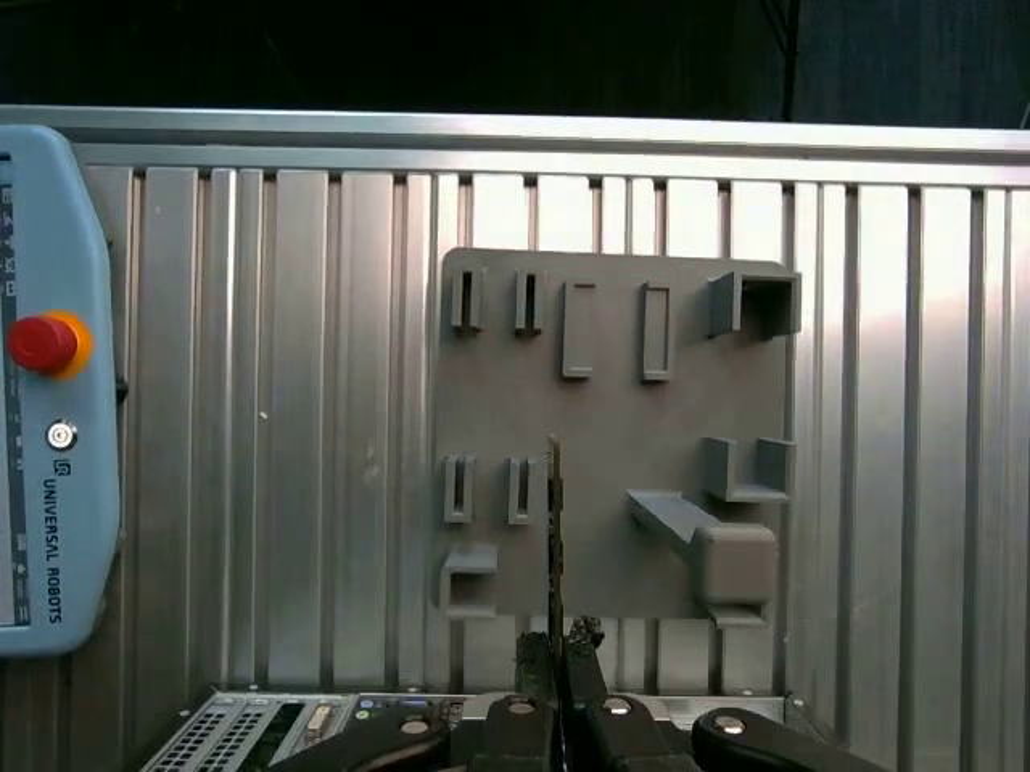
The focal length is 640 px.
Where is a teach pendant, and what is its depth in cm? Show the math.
Location: (49, 404)
Edges: (60, 135), (60, 653)
Apparent span = 653 − 135 = 518 px
Physical span ≈ 28.3 cm
Distance = focal length × physical span ÷ apparent span = 640 × 28.3 ÷ 518 = 35.0 cm
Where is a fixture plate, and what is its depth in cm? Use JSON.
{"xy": [612, 484], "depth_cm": 37.9}
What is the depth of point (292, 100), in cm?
121.3
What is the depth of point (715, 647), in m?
0.390
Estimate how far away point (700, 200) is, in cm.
38.6
